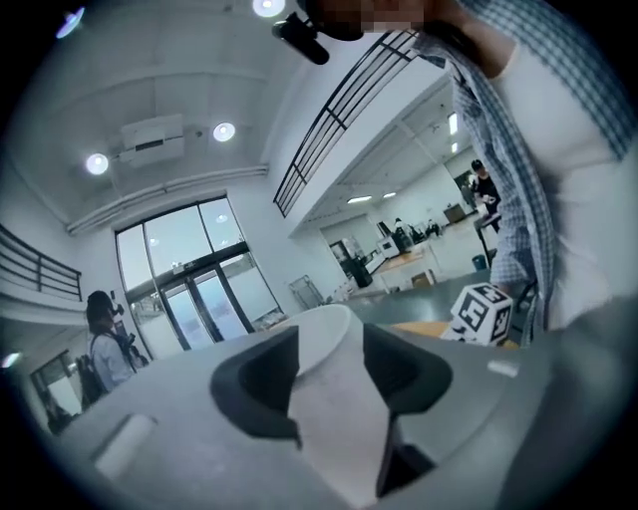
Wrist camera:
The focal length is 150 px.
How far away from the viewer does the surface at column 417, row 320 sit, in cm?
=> 142.9 cm
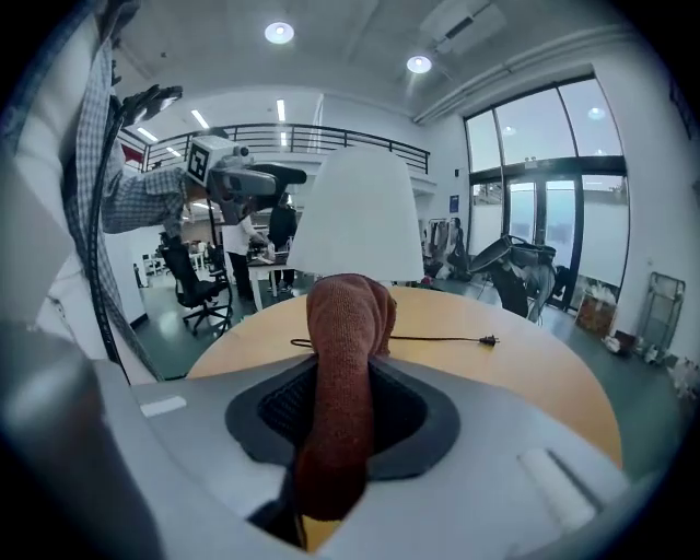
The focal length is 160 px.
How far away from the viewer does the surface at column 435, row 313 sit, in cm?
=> 47.9 cm
